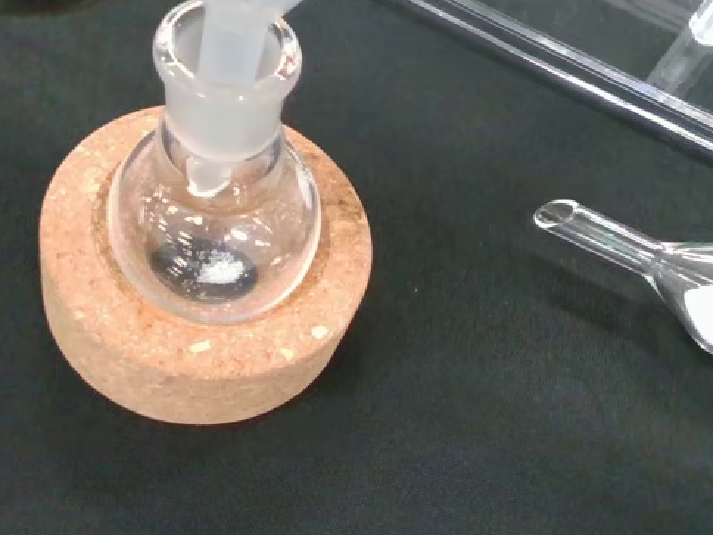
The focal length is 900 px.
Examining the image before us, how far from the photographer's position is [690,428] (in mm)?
259

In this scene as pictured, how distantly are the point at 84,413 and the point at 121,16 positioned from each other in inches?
5.20

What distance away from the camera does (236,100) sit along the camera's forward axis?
6.53 inches

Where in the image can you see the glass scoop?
[701, 299]

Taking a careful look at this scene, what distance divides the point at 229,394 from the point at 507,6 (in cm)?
19.5

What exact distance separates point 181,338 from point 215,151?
0.04 metres

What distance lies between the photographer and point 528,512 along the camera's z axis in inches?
9.15

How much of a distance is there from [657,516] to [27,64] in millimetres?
217

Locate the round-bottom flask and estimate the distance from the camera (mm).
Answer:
(217, 210), 196 mm

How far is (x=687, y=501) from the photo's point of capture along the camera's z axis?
246 mm

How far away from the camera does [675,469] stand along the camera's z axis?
0.25 metres

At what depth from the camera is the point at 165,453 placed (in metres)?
0.21

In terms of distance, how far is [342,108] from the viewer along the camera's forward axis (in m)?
0.29

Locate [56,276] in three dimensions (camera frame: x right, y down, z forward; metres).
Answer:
(-0.066, 0.002, 0.200)

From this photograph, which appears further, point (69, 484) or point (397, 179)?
point (397, 179)

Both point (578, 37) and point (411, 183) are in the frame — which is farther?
point (578, 37)

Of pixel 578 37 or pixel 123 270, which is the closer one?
pixel 123 270

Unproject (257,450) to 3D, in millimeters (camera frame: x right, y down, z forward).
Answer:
(-24, 45, 222)

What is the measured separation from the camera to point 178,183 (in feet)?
0.64
